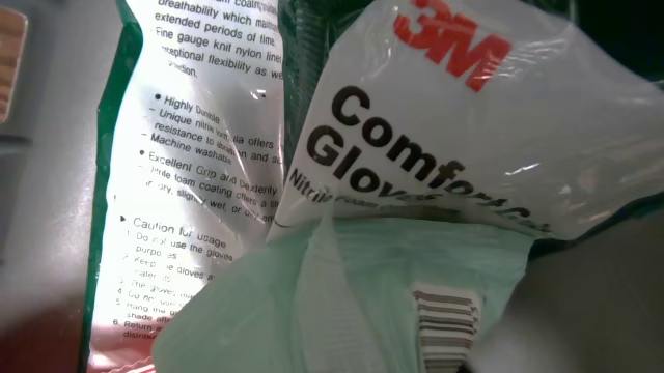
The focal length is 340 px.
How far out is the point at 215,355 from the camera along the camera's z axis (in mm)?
86

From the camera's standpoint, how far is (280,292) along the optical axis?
8.8cm

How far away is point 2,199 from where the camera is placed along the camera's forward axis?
0.427 feet
